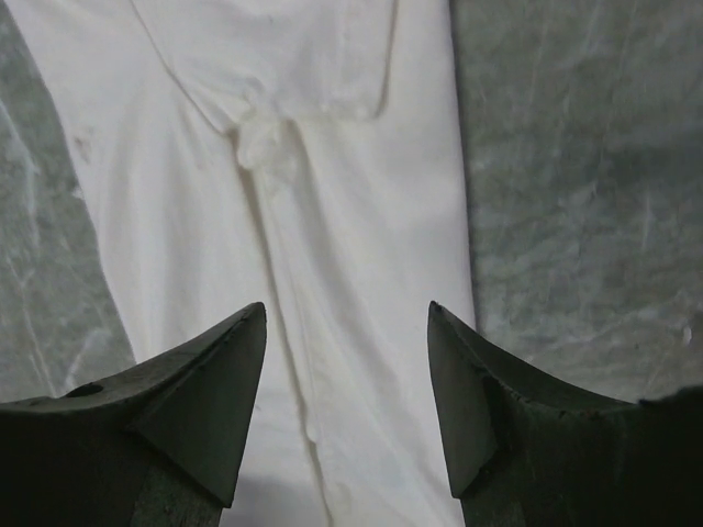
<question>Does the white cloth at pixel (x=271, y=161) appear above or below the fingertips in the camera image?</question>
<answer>The white cloth at pixel (x=271, y=161) appears above the fingertips in the camera image.</answer>
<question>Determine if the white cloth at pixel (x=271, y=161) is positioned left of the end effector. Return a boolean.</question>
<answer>True</answer>
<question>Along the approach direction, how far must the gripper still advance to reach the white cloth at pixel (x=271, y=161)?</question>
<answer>Projected onto the approach axis, the distance from the fingertips to the white cloth at pixel (x=271, y=161) comes to 111 millimeters.</answer>
